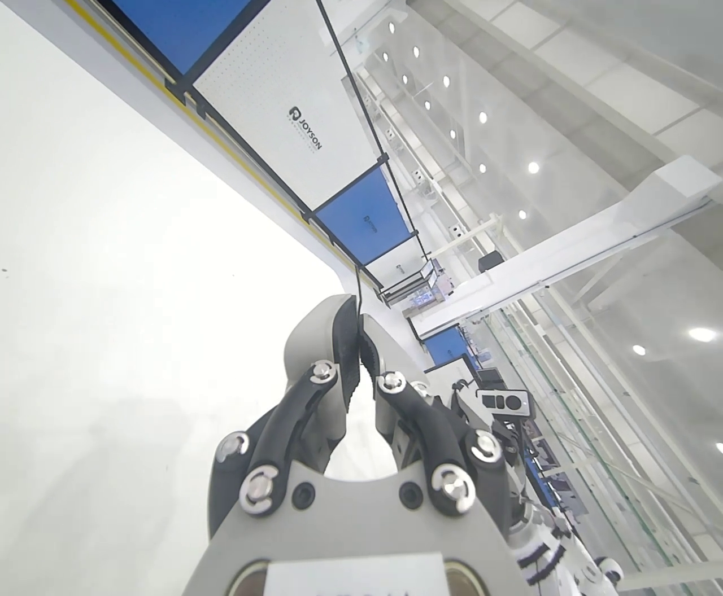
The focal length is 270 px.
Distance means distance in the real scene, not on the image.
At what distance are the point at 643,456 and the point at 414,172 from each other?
6175mm

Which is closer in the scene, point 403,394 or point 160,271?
point 403,394

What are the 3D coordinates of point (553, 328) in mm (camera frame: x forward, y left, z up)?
(4557, -3532, -253)

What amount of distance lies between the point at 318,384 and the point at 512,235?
5.762 m

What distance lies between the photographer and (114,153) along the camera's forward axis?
266mm

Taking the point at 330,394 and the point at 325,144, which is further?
the point at 325,144

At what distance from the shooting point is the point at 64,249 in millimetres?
187

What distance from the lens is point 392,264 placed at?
3990 millimetres

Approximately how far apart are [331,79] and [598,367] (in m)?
5.318

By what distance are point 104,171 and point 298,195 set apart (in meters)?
2.407

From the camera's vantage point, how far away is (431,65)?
457.1 cm

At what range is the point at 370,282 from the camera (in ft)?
13.342

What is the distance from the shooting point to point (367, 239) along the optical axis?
3.280 m

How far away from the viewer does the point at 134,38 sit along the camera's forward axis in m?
1.332

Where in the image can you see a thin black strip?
(358, 288)

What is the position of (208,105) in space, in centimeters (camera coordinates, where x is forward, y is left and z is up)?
(167.7, 98.5, 139.2)

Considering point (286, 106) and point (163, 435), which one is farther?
point (286, 106)

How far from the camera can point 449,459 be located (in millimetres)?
65
